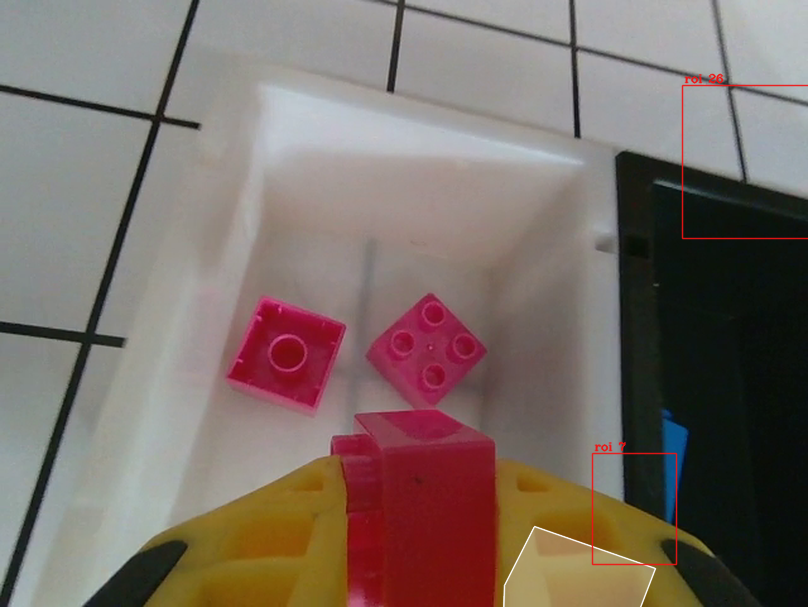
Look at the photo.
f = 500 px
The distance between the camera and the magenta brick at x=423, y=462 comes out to 0.073 m.
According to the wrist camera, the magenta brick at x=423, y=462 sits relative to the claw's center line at 0.020 m up.
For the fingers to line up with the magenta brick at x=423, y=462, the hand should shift 0.002 m right.
